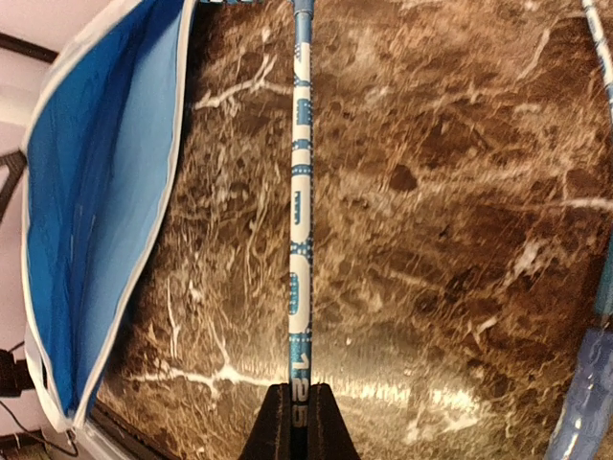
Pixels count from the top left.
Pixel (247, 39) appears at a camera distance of 245 mm.
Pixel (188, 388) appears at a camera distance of 247 mm.
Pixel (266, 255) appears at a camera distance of 214 mm.
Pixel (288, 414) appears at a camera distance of 75 mm.
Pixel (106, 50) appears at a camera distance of 243 mm.
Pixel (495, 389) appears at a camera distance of 131 mm.
